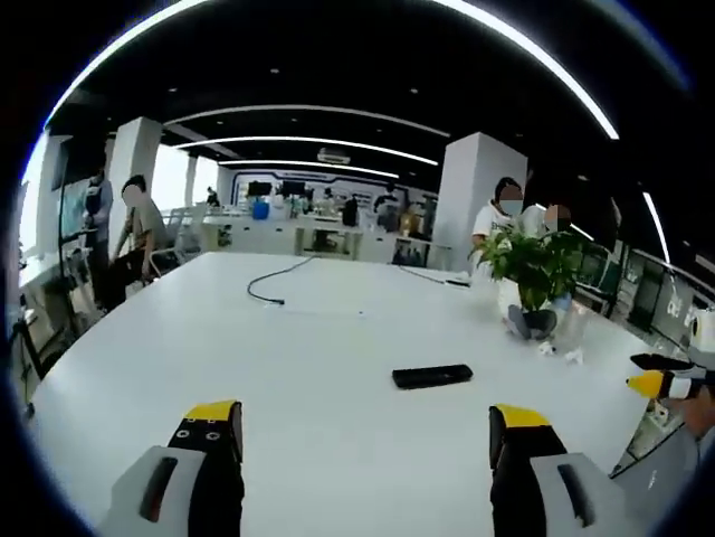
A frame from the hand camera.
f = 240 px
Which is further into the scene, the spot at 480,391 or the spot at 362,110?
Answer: spot at 362,110
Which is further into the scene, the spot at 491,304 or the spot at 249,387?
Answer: spot at 491,304
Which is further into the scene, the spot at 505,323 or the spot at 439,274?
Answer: spot at 439,274
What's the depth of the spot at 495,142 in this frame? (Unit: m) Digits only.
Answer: 2.507
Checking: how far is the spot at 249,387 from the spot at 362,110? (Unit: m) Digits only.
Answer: 3.877
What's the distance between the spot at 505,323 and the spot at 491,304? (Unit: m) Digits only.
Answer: 0.181
